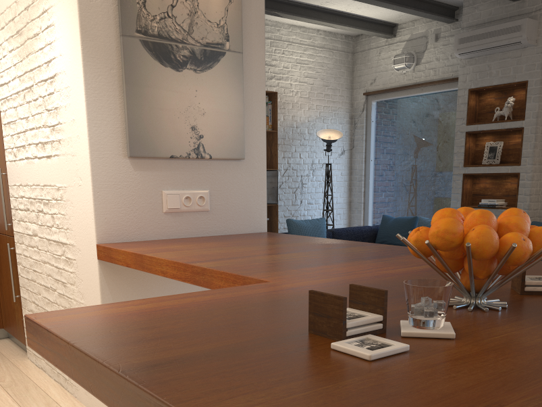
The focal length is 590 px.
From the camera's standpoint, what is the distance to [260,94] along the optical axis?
3.33 metres

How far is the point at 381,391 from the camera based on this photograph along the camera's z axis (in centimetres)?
77

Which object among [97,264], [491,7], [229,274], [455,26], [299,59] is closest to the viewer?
[229,274]

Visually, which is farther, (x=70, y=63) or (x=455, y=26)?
(x=455, y=26)

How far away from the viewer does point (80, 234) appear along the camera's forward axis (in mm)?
2942

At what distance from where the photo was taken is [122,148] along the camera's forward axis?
2866mm

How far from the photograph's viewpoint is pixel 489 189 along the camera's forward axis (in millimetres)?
6639

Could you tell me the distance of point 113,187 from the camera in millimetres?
2836

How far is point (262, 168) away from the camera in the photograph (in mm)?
3354

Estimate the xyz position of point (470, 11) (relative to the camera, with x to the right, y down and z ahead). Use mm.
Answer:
(2099, -1969, 6688)

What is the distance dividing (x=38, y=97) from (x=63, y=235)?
74 centimetres

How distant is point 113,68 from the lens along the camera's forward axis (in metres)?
2.84

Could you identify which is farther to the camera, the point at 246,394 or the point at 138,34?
the point at 138,34

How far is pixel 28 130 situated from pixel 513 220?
297 centimetres

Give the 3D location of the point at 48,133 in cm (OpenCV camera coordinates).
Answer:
(-116, -35, 321)

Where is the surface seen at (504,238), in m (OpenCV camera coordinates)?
(0.48, 0.07, 1.20)

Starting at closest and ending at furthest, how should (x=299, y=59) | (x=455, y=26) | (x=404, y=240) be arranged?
1. (x=404, y=240)
2. (x=455, y=26)
3. (x=299, y=59)

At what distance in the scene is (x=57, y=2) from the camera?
294cm

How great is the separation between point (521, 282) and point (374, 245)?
1.20 meters

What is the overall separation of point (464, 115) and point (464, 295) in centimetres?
576

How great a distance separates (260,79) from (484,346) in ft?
8.33

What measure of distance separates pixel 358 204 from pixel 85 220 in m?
5.79

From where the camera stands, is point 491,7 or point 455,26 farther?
point 455,26
